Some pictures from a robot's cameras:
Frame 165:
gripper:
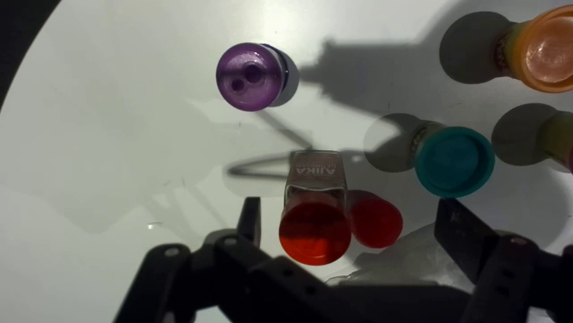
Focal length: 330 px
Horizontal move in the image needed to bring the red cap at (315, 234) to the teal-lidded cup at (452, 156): right.
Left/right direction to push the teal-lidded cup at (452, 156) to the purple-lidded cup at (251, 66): left.
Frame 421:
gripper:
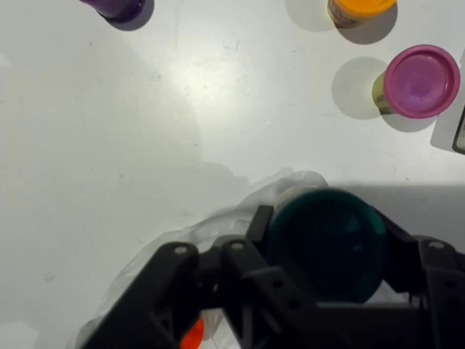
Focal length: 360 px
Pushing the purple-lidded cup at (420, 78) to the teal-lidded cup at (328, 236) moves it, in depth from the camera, closer
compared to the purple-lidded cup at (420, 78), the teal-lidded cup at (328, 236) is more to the left in this shot.
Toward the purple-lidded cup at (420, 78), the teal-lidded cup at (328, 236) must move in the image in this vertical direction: up.
